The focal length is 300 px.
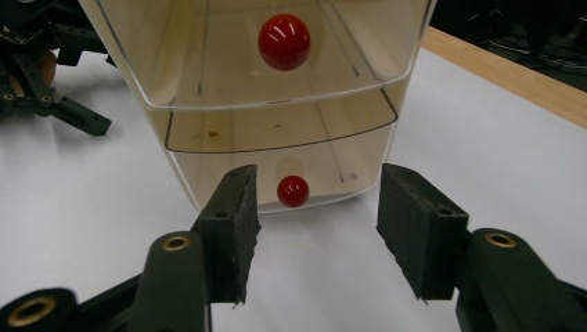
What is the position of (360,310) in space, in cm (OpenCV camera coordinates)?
(3.9, 8.3, 17.3)

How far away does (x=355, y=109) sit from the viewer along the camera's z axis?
156 millimetres

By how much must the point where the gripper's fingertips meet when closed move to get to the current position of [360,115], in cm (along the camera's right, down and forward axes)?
(2.7, -3.3, 4.6)

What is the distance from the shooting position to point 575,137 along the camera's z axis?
0.845 ft

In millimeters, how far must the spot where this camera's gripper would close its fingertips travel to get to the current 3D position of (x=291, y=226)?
104

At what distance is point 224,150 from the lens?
0.517ft

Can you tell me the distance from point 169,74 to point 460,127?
248 millimetres

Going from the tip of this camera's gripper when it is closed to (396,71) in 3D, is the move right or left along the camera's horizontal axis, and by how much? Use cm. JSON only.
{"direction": "right", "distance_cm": 4.0}

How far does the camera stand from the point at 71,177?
247 mm

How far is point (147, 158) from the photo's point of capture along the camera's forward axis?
258mm

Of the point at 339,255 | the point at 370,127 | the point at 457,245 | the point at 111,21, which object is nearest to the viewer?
the point at 457,245

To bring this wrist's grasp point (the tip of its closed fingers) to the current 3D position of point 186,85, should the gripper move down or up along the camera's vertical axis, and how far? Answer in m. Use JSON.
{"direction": "up", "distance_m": 0.043}

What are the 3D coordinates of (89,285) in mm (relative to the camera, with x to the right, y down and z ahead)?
(-127, 75, 187)

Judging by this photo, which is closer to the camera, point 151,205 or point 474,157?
point 151,205

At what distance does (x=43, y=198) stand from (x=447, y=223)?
283mm

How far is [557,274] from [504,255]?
0.575 ft

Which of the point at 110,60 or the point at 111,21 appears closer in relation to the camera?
the point at 111,21

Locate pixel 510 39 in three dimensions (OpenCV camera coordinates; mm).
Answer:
(1219, -710, 1676)

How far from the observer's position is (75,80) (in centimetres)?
34.3

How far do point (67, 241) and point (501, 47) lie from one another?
2037 mm

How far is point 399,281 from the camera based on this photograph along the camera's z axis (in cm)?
18.3

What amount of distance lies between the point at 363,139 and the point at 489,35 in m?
1.91

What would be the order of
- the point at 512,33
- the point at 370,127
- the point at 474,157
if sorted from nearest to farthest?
the point at 370,127
the point at 474,157
the point at 512,33

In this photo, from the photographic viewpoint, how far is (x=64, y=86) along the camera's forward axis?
335 millimetres

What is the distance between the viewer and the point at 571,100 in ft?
1.06

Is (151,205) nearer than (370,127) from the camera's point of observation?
No

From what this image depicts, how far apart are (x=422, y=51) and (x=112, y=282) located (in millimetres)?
386
